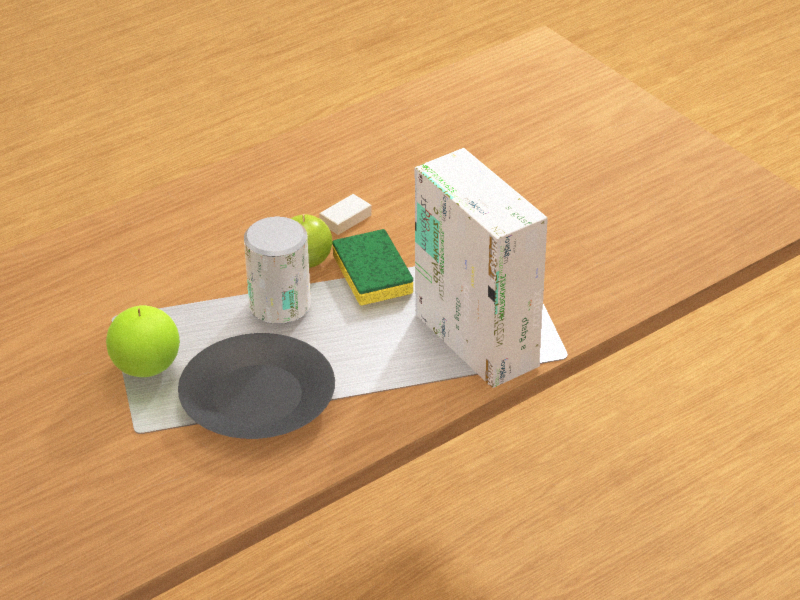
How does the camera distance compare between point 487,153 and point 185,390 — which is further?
point 487,153

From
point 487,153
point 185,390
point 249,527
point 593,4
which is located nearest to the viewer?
point 249,527

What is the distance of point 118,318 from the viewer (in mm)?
2124

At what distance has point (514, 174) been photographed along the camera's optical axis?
8.055ft

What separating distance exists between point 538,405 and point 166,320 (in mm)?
1123

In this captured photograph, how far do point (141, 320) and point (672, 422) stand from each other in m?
1.238

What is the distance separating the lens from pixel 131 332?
82.84 inches

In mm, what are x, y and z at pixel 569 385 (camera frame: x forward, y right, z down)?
(3159, 286, 144)

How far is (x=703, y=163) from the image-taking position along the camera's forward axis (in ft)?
8.106

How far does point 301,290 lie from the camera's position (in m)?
2.202

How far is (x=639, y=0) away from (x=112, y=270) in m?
2.113

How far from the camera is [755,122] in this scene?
3.756 meters

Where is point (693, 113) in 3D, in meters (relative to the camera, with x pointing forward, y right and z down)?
(3.782, 0.593, -0.377)

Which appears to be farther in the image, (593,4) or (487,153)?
(593,4)

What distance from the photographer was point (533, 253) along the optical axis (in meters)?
2.042

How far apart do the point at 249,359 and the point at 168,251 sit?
24.4 cm

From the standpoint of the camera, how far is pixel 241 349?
2169mm
